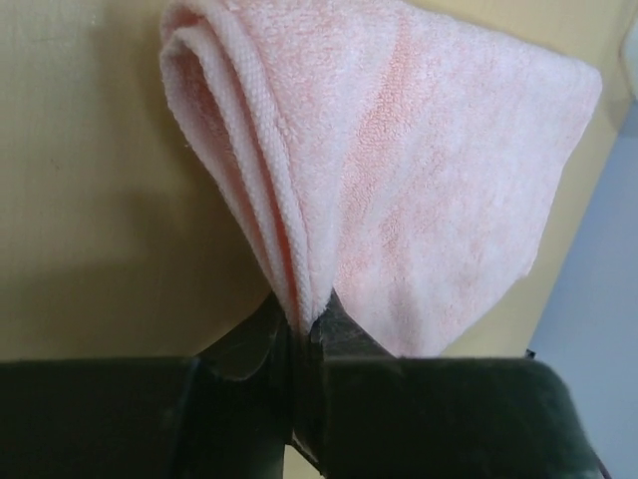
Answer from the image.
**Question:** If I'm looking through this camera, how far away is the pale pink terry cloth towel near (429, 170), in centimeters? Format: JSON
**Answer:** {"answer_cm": 18.7}

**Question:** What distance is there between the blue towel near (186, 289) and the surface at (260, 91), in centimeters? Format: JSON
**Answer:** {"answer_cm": null}

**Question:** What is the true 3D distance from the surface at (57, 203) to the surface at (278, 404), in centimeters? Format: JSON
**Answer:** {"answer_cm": 7.4}

